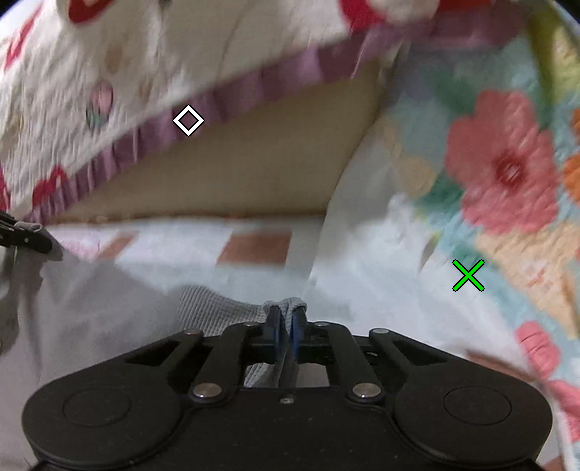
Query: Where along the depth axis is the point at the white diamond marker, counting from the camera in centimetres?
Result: 26.1
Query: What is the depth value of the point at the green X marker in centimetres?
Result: 18.5
